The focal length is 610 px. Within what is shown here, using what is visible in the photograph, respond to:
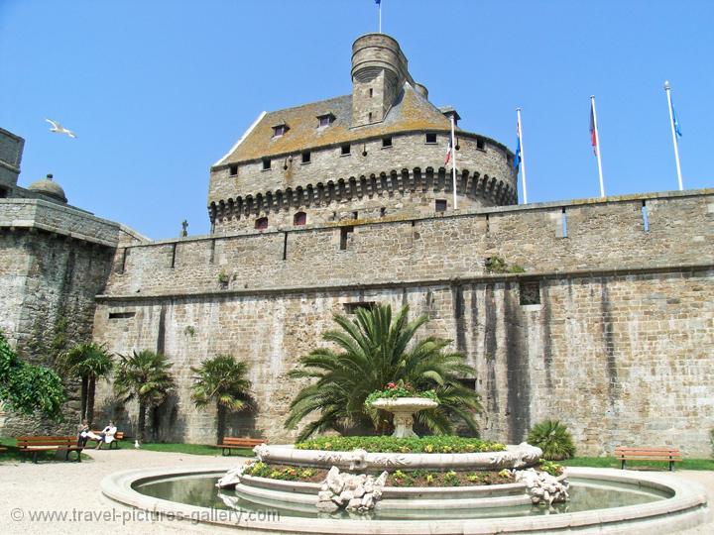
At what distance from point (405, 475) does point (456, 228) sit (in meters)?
10.7

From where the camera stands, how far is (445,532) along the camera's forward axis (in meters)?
6.73

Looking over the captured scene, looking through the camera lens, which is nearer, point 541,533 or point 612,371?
point 541,533

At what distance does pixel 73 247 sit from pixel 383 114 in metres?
17.6

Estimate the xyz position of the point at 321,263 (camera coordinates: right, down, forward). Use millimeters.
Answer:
(-1148, -145, 19938)

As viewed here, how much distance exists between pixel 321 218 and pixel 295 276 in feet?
37.9

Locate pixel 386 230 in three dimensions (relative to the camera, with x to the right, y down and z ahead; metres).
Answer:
(0.93, -1.19, 19.53)

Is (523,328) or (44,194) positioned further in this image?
(44,194)

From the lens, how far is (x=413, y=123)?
31.2m

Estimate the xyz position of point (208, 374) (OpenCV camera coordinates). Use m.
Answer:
(-4.62, 3.35, 19.06)

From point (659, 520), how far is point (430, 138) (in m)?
24.6

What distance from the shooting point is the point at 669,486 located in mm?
9734

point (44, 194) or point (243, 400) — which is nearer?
point (243, 400)

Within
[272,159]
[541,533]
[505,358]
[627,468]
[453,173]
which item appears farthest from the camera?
[272,159]

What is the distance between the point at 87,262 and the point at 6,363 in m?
7.82

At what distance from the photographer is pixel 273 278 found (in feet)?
66.7

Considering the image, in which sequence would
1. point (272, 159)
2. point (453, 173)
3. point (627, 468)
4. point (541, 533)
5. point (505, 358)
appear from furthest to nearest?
point (272, 159) > point (453, 173) > point (505, 358) > point (627, 468) > point (541, 533)

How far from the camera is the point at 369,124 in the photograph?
3278 centimetres

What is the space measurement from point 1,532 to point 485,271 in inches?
543

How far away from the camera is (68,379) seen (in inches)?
822

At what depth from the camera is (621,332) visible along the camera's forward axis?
1608 centimetres

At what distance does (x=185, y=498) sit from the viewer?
375 inches

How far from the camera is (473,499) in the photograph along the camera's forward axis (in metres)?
8.84
